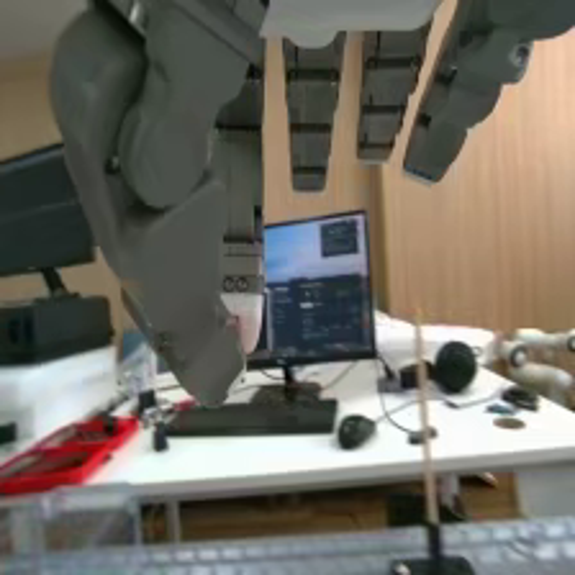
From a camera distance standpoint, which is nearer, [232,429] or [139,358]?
[232,429]

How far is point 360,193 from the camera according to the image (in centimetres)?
278.8

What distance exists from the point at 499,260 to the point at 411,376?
1883 mm

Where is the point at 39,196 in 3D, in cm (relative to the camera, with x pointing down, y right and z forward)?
(-23.6, -87.4, 121.2)

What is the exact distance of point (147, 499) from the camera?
678 millimetres

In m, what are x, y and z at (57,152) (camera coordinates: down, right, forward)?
(-0.344, -0.798, 1.191)

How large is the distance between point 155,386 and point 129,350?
1623 millimetres

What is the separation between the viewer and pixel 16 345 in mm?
1045

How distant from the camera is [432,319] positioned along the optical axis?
2458 millimetres

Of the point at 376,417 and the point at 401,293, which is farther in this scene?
the point at 401,293

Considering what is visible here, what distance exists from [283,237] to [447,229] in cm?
178.6

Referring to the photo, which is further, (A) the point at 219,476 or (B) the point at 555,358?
(B) the point at 555,358

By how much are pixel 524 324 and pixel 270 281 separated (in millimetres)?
2244

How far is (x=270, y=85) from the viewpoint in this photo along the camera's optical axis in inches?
113.00

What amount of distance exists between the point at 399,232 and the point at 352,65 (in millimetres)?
1138

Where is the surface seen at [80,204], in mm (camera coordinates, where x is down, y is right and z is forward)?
(-205, -694, 1151)

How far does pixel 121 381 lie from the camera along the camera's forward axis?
1074 millimetres

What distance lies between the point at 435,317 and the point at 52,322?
2.225 meters

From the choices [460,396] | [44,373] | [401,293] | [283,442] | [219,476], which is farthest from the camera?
[401,293]

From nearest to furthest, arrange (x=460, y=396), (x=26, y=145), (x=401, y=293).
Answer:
(x=460, y=396) → (x=401, y=293) → (x=26, y=145)

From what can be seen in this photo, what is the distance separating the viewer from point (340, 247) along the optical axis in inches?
40.70

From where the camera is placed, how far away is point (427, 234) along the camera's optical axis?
2451 millimetres

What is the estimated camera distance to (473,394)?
0.909 m
